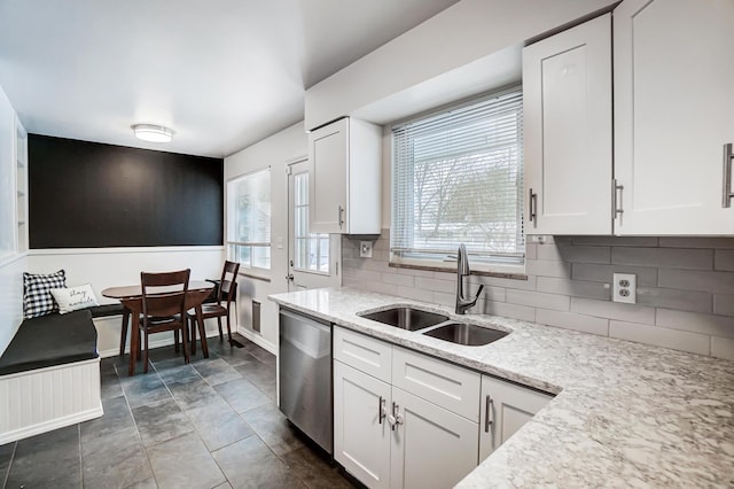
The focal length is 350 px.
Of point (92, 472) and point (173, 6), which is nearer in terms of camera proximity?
point (173, 6)

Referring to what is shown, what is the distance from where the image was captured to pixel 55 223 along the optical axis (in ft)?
13.0

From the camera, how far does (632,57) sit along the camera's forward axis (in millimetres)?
1172

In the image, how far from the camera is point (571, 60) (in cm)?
134

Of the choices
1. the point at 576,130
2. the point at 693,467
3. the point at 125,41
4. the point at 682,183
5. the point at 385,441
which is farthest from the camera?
the point at 125,41

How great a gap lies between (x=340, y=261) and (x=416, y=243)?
803 mm

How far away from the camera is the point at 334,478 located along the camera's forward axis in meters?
1.95

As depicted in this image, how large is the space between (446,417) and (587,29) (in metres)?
1.56

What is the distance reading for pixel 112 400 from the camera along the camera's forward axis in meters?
2.89

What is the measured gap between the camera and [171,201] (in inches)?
185

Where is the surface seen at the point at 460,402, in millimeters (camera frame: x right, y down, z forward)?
(355, 598, 1334)

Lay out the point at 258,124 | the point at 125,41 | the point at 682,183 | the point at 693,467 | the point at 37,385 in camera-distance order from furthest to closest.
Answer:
the point at 258,124 → the point at 37,385 → the point at 125,41 → the point at 682,183 → the point at 693,467

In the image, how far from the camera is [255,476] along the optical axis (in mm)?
1966

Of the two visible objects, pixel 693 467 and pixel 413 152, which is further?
pixel 413 152

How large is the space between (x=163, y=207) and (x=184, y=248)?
0.60m

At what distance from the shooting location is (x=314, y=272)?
3334 millimetres

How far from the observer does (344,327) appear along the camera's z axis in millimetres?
1884

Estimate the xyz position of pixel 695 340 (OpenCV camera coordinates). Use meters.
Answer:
(1.22, 0.36, 1.31)

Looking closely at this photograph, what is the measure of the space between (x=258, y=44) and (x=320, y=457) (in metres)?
2.46

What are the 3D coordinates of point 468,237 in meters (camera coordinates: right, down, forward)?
(0.61, -0.04, 2.12)

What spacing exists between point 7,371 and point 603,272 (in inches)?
140

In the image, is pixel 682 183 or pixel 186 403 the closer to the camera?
pixel 682 183

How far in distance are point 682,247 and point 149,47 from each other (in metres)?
2.81
